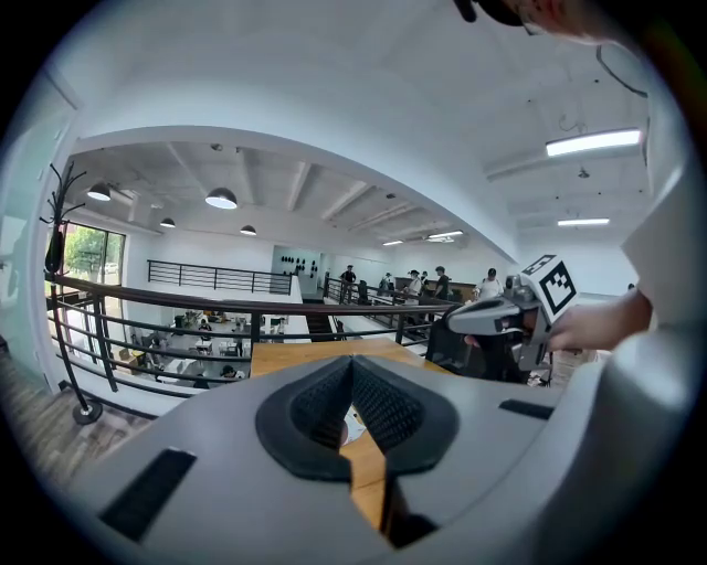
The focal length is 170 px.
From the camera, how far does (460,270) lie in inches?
207.90

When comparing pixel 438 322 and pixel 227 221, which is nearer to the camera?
pixel 438 322

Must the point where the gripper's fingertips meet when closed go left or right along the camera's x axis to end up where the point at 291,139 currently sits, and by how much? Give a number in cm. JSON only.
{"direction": "left", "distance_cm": 43.2}

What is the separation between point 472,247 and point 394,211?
3042 millimetres

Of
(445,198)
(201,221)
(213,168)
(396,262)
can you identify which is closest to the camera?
(445,198)

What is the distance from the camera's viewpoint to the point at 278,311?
106.0cm

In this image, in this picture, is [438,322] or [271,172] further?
[271,172]

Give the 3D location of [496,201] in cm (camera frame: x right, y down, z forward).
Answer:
(313.6, -163.3, 273.4)

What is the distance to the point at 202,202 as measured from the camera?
4.344m

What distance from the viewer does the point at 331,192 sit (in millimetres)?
4715

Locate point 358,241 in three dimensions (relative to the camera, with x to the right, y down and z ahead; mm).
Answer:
(302, -1536, 7050)

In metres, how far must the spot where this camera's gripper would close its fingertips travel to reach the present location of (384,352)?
1.067

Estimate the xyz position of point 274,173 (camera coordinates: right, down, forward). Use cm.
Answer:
(-198.0, -265.9, 366.6)

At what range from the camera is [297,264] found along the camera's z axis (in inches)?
259.57

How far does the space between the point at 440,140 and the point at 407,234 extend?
4.475 metres

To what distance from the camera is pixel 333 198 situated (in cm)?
502.5

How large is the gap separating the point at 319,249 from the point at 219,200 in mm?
4671

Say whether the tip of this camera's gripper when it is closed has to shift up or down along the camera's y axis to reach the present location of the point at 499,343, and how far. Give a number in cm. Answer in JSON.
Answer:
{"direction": "down", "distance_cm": 4.5}

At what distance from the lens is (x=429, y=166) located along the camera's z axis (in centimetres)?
166.9

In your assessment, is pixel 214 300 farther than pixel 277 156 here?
No

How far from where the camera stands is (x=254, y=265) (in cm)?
576.4

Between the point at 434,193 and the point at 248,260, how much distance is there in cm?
624.0

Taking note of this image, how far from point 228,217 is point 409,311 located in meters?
6.408

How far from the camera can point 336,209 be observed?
5.389m

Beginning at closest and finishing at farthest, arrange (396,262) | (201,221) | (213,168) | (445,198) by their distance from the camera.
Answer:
(445,198)
(213,168)
(201,221)
(396,262)

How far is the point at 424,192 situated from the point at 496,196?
275.2 cm

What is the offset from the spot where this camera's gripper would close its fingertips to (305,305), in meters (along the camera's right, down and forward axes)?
(-0.341, 0.153, 1.060)
